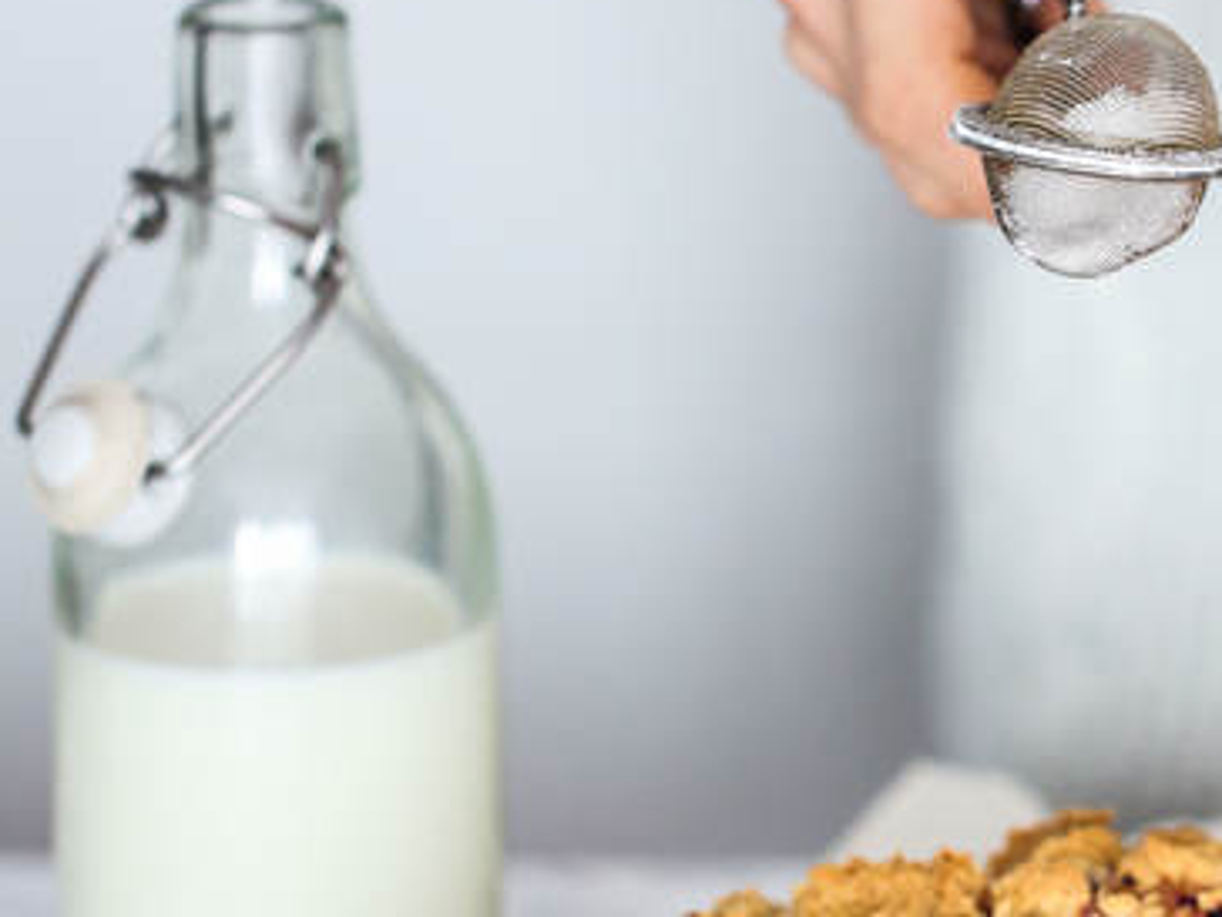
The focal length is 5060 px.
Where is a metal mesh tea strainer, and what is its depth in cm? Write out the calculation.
Pixel: (1099, 142)
Endpoints: (1039, 263), (1156, 25)
Apparent size = √((1156 − 1039)² + (263 − 25)²) = 265 px
True size ≈ 4.1 cm
Distance = focal length × true size ÷ apparent size = 5060 × 4.1 ÷ 265 = 78.3 cm
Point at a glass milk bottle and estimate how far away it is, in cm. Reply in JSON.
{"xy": [263, 700], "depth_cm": 89.0}
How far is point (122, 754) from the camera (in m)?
0.896
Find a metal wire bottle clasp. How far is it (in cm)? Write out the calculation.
Pixel: (246, 394)
Endpoints: (38, 485), (337, 146)
Apparent size = √((337 − 38)² + (485 − 146)²) = 452 px
True size ≈ 7.8 cm
Distance = focal length × true size ÷ apparent size = 5060 × 7.8 ÷ 452 = 87.3 cm
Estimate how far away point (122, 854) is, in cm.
90.2
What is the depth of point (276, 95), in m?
0.878
